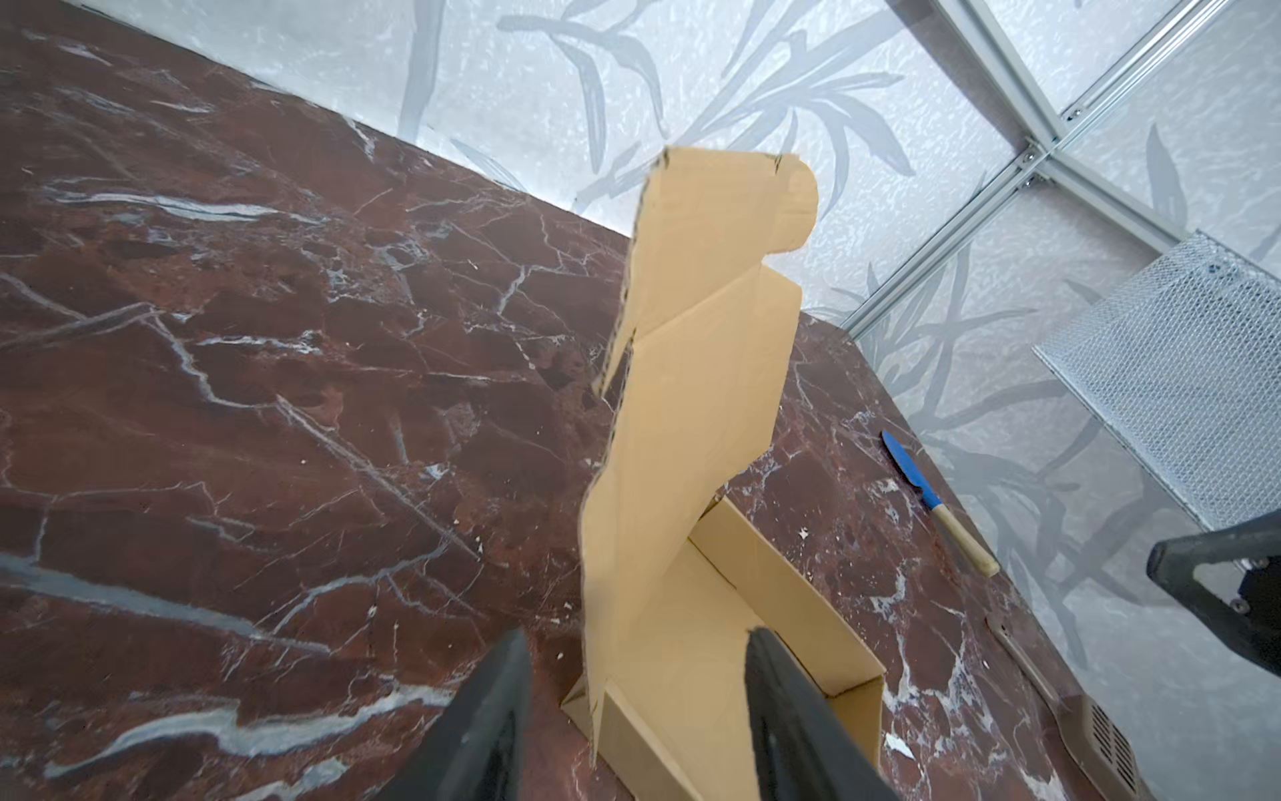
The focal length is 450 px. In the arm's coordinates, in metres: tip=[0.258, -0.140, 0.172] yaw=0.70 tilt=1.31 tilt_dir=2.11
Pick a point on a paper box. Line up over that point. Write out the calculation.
Paper box: pixel (687, 579)
Spot straight below the gripper: (429, 782)
Gap right in the image ≈ 0.143 m
Gap up in the image ≈ 0.115 m
Image right, in the arm's axes = (cos(yaw), sin(yaw)) = (cos(0.70), sin(0.70)) = (0.765, 0.644)
Image up, in the arm's axes = (-sin(yaw), cos(yaw)) = (-0.644, 0.765)
Move = gap right * image right + gap up * image up = 0.143 * (0.765, 0.644) + 0.115 * (-0.644, 0.765) = (0.035, 0.180) m
New position = tip + move = (0.258, -0.140) + (0.035, 0.180) = (0.293, 0.040) m
Length of the move = sqrt(0.035^2 + 0.180^2) = 0.183 m
Already lined up (within 0.02 m)? 0.183 >= 0.02, so no
